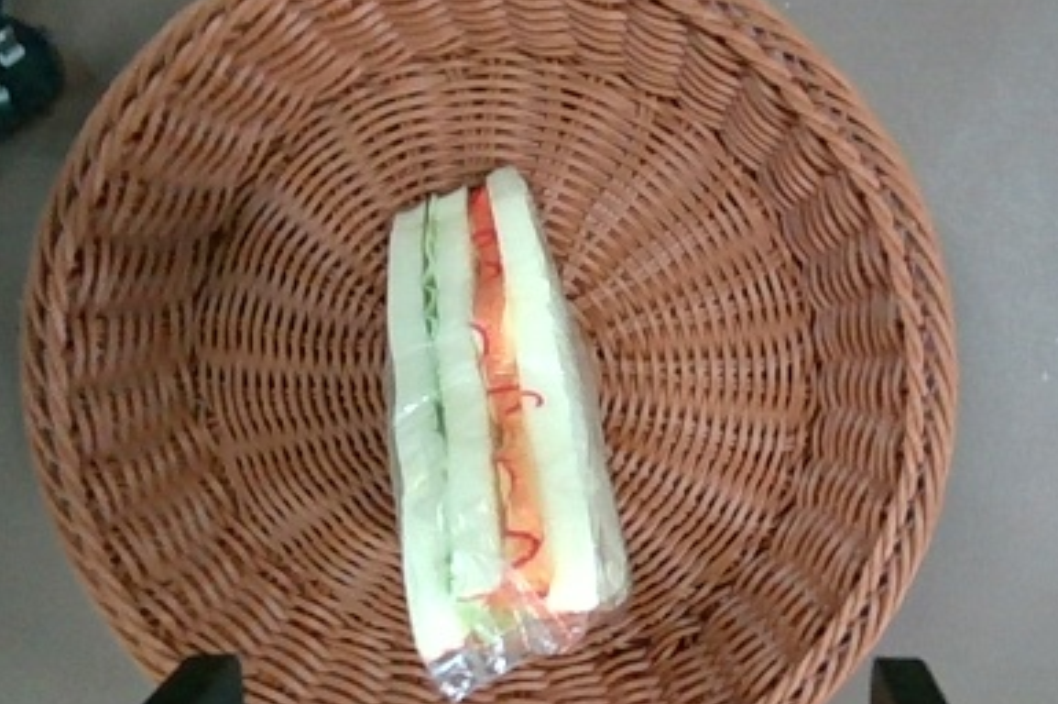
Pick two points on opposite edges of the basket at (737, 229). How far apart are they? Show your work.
Physical size ≈ 28.8 cm
Edge pixels: (128, 69), (857, 663)
Size in the image = √((857 − 128)² + (663 − 69)²) = 940 px
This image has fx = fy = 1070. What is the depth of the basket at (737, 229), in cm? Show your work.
Distance from the camera = focal length × physical size / size in the image = 1070 × 28.8 / 940 = 32.8 cm
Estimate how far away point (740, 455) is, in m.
0.370
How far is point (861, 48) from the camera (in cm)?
36.4
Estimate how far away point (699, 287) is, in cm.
35.9
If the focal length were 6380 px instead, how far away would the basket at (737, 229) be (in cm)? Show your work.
Distance from the camera = focal length × physical size / size in the image = 6380 × 28.8 / 940 = 195.5 cm
